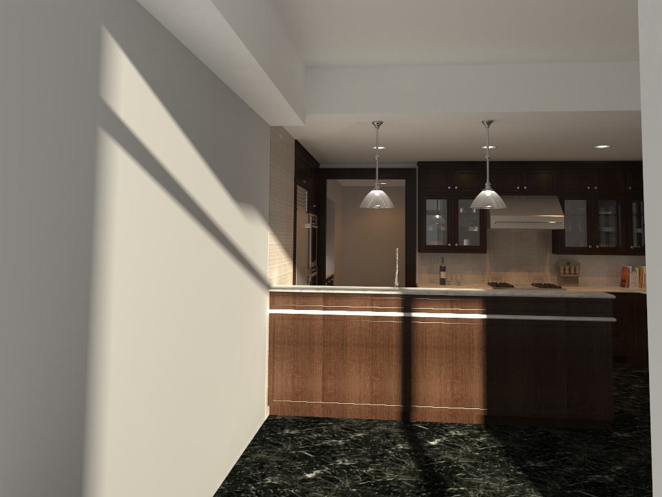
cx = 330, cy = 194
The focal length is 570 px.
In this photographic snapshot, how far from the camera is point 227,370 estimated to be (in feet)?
12.1

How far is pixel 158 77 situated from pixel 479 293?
324 centimetres

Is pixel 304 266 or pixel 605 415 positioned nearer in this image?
pixel 605 415

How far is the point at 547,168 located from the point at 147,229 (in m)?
6.45

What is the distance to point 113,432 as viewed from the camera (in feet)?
7.07

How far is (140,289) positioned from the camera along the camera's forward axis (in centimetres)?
238

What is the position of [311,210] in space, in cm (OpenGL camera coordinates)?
(-25, -21, -761)

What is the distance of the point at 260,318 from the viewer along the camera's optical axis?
4610mm

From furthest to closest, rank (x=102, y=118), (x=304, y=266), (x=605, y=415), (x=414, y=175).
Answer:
(x=414, y=175) → (x=304, y=266) → (x=605, y=415) → (x=102, y=118)

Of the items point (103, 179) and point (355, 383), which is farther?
point (355, 383)

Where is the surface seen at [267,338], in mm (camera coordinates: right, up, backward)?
(-537, -1223, -4867)

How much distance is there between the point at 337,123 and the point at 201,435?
306cm

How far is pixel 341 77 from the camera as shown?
4.93 metres

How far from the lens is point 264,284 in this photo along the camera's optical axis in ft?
15.6

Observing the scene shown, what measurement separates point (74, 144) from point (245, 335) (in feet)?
8.38

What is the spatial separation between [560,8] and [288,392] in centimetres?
361

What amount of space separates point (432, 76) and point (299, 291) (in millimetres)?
2158

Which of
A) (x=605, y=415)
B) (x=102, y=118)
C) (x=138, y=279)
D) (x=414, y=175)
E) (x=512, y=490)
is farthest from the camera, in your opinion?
(x=414, y=175)

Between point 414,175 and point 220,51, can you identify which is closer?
point 220,51

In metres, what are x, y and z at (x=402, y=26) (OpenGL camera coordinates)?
(0.50, 1.17, -3.97)

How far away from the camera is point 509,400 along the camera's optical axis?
467 cm

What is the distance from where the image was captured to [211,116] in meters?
3.33

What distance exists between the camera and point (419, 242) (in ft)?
25.6
